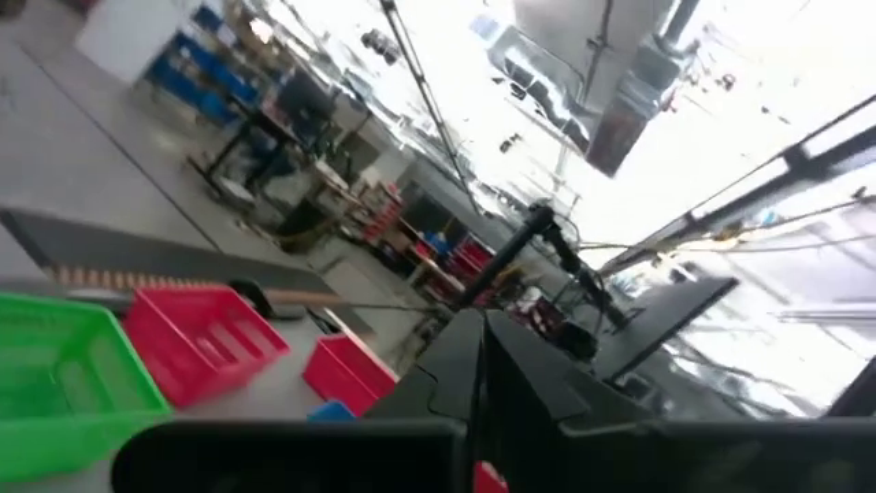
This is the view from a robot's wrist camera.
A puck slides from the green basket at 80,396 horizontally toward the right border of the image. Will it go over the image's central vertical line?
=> yes
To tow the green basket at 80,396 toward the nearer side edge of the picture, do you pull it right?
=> no
